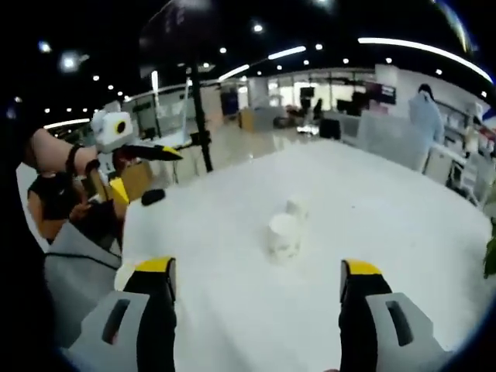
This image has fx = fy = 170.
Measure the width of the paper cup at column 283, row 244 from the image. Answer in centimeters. roughly 5.0 centimeters
